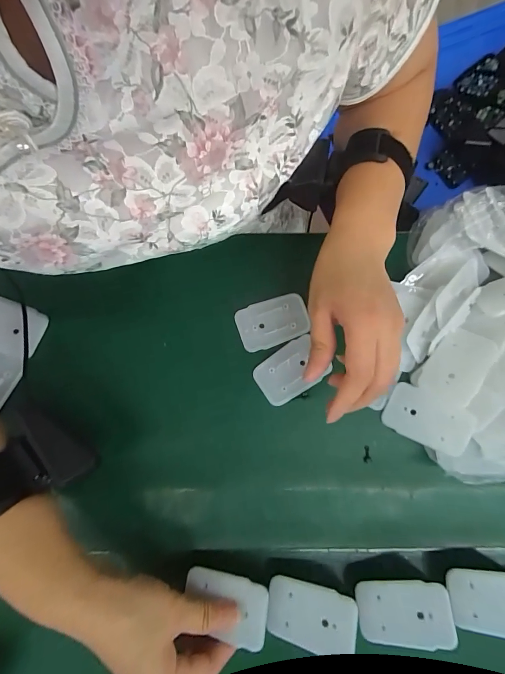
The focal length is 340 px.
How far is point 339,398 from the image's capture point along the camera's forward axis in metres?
0.23

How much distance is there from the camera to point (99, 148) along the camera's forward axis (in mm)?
177

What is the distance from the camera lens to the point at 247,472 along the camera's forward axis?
0.34 metres

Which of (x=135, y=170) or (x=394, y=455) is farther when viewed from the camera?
(x=394, y=455)

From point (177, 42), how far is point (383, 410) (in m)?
0.30

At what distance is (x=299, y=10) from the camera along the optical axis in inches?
5.66

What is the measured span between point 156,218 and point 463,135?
654mm

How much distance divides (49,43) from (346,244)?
18.8cm

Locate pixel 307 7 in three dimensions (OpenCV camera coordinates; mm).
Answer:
(23, -139, 143)

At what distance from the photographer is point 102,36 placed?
0.13 meters

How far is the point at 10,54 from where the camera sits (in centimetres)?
12.5

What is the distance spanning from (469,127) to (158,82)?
0.66 metres

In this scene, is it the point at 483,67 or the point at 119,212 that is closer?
the point at 119,212

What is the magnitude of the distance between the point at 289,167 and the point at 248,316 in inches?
6.05

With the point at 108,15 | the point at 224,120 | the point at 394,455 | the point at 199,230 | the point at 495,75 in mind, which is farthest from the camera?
the point at 495,75

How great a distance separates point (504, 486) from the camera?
0.975 ft

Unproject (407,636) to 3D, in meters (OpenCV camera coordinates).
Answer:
(0.117, 0.226, 0.255)

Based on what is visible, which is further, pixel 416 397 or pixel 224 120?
pixel 416 397

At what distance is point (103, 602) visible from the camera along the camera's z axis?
0.694 ft

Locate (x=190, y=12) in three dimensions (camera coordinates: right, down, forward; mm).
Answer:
(-26, -138, 144)

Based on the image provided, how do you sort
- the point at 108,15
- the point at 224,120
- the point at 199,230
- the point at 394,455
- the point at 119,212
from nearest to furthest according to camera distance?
the point at 108,15 → the point at 224,120 → the point at 119,212 → the point at 199,230 → the point at 394,455

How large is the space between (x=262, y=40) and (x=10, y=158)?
0.14m

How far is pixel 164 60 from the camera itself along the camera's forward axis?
0.495 feet
